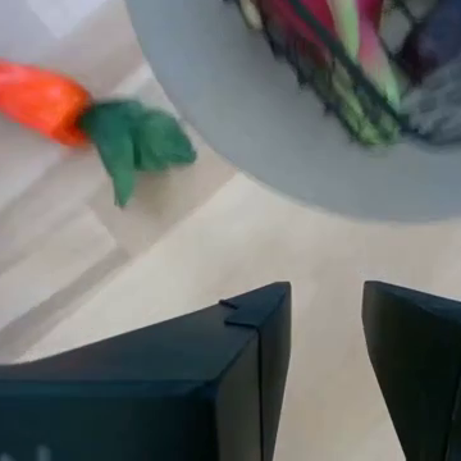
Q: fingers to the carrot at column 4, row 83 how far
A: Looks like 0.237 m.
